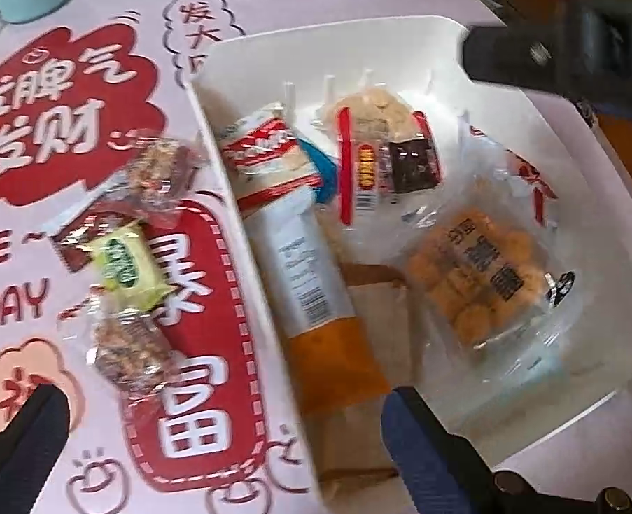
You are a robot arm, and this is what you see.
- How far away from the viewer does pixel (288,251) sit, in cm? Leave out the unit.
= 23.8
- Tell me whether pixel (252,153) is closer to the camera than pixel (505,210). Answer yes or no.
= No.
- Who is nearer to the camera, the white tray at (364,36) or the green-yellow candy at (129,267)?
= green-yellow candy
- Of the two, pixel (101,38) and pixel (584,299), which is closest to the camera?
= pixel (584,299)
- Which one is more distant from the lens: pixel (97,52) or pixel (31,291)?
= pixel (97,52)
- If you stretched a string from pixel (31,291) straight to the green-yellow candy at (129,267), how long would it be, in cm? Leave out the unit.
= 9.0
